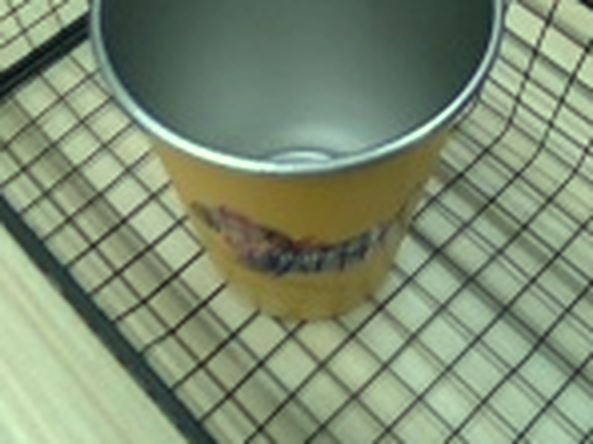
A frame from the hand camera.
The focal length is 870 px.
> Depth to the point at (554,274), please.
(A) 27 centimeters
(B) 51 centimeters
(A)
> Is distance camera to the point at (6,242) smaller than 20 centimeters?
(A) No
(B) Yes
(A)
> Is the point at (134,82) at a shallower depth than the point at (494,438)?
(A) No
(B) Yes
(B)
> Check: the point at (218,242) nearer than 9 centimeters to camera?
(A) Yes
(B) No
(B)
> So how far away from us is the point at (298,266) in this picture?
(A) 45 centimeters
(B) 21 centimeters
(B)
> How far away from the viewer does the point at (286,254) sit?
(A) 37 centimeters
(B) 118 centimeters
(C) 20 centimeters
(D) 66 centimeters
(C)
